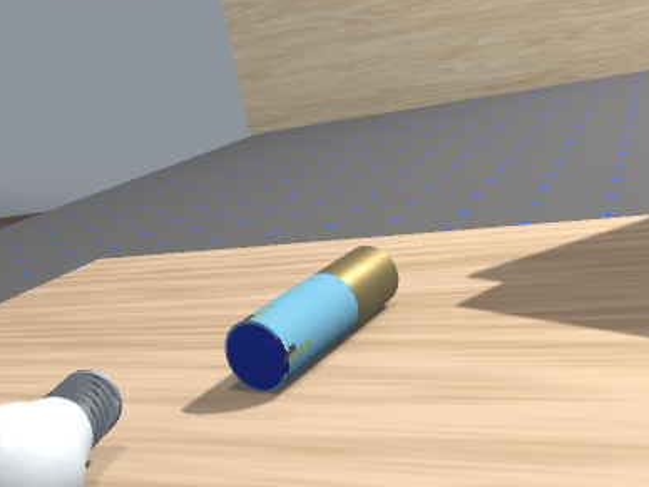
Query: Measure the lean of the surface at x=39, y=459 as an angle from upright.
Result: 24°
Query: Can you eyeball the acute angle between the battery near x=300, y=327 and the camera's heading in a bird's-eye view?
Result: 33°
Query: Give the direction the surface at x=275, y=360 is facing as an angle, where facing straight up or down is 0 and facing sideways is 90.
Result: 90°
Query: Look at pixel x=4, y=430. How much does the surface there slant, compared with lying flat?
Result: 31°
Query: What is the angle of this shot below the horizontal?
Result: 13°
